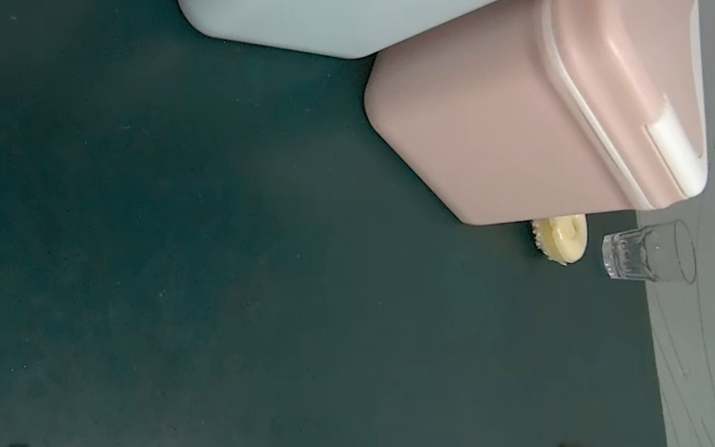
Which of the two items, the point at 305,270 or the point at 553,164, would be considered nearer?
the point at 305,270

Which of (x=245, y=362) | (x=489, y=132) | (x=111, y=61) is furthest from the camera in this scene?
(x=489, y=132)

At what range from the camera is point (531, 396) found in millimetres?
476

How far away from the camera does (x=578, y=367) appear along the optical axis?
549 mm

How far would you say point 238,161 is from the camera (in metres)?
0.277

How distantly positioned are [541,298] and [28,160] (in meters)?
0.437

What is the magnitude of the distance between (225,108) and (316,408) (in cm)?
15.8

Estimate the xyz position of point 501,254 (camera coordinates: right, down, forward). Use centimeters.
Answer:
(11.7, 2.2, 47.2)

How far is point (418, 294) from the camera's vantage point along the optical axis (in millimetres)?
379

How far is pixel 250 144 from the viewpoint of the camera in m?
0.284

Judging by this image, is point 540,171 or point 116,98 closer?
point 116,98

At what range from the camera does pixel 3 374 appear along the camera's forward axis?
0.186 m

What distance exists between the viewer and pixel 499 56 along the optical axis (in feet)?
0.942

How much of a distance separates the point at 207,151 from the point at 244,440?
132 millimetres

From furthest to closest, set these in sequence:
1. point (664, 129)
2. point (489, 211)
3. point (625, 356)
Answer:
point (625, 356)
point (489, 211)
point (664, 129)

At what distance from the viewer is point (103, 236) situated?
219mm

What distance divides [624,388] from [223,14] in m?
0.570

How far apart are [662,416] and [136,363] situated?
66.9 cm

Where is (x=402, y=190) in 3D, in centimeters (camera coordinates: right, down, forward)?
(2.9, -2.3, 38.1)

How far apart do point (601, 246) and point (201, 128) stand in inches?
20.40

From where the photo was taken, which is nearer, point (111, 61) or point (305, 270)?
point (111, 61)

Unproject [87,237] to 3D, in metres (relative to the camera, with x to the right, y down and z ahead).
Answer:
(-0.113, 0.005, 0.214)

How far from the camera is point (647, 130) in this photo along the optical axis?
0.294 meters
